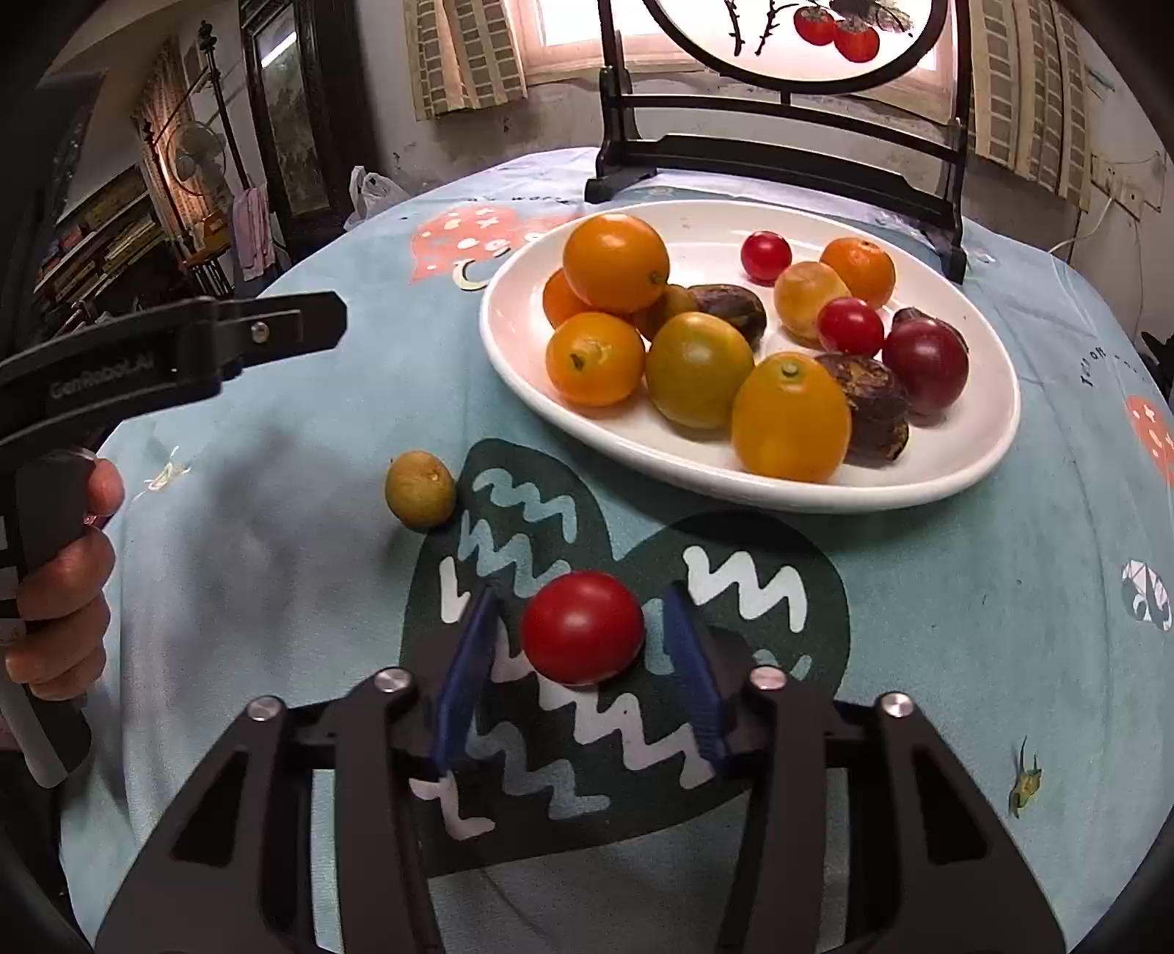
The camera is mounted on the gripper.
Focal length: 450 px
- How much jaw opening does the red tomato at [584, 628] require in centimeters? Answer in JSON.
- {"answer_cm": 3.1}
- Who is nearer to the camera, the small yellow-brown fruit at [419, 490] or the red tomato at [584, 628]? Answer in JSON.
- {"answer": "red tomato"}
